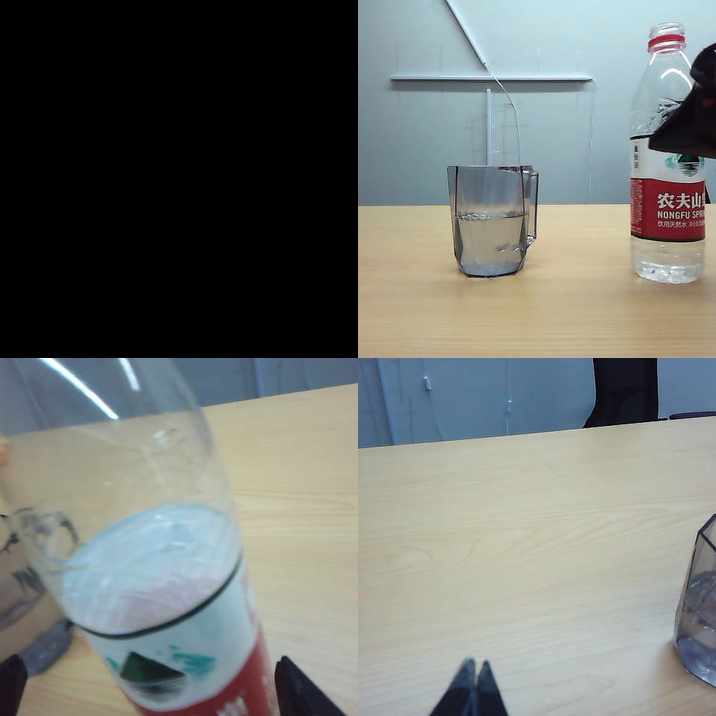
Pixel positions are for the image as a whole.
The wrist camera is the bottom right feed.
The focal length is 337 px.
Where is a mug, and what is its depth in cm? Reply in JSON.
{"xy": [713, 619], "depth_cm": 21.4}
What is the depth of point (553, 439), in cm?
69.5
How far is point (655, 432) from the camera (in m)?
0.728
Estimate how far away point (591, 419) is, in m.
1.713
